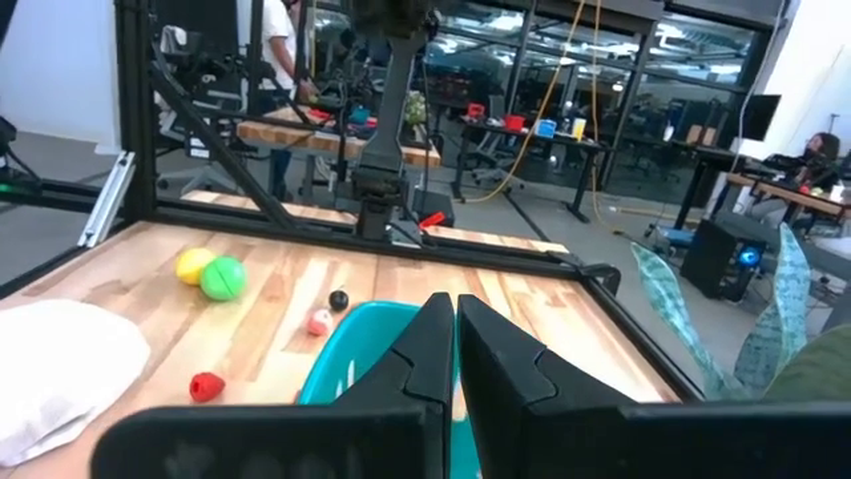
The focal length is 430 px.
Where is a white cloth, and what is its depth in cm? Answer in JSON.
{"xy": [75, 351], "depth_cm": 31.4}
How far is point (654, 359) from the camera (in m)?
0.52
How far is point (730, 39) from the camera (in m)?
3.63
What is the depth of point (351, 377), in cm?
35.2
